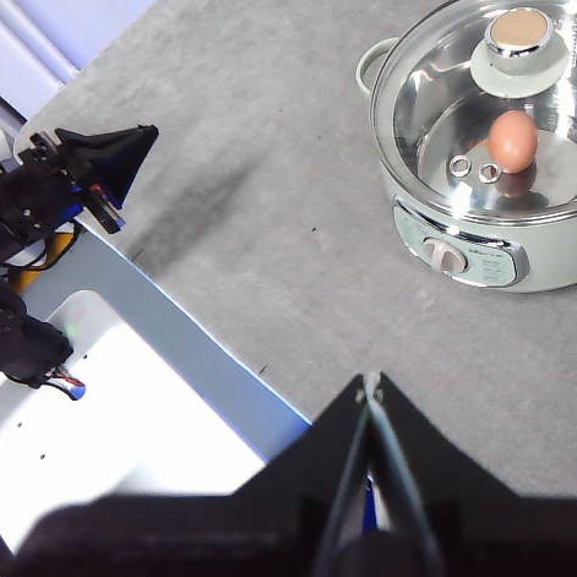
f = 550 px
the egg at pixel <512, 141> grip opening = 4.1 cm
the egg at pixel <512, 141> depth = 44.7 cm
